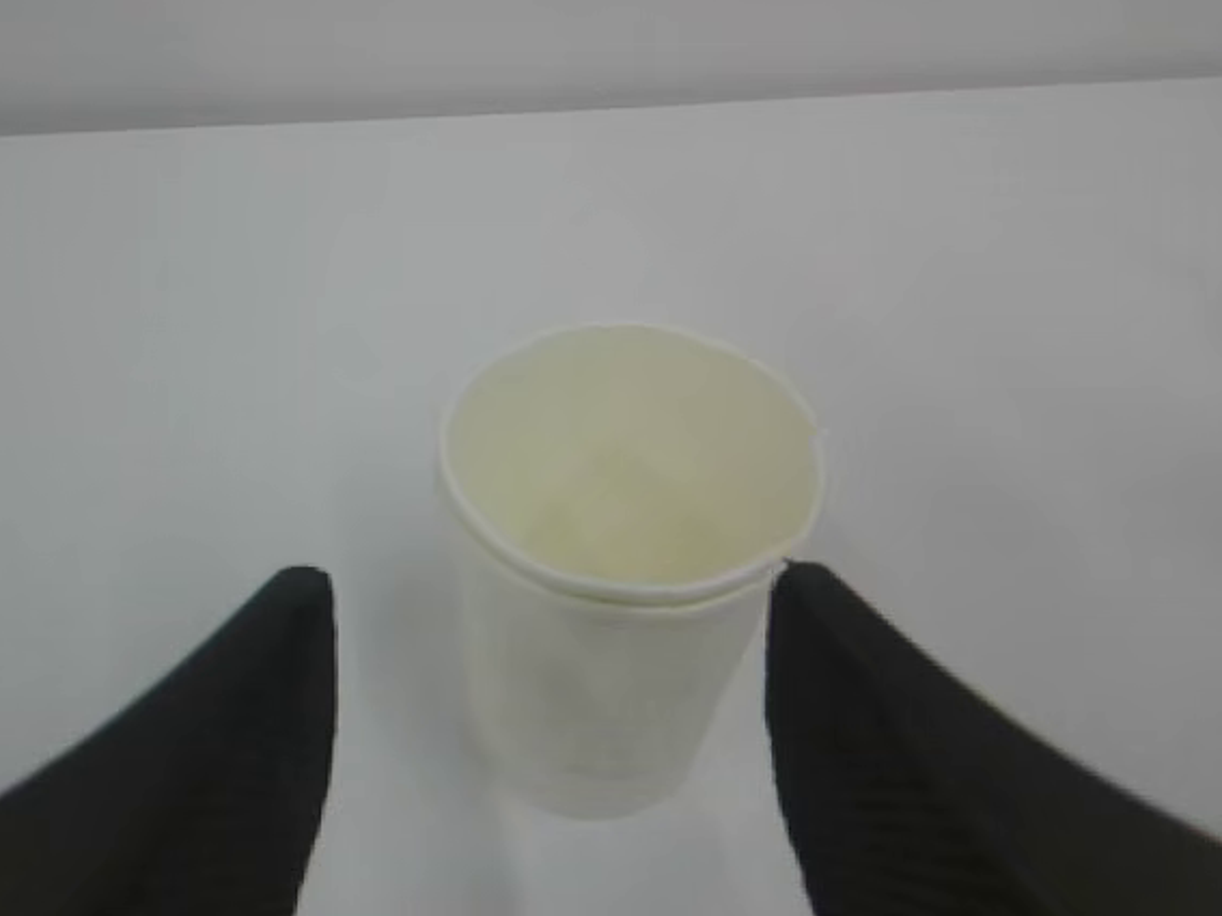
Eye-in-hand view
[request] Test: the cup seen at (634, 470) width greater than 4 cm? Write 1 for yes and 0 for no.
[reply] 1
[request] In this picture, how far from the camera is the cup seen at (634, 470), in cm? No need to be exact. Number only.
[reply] 23
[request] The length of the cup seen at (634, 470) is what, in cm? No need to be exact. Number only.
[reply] 10
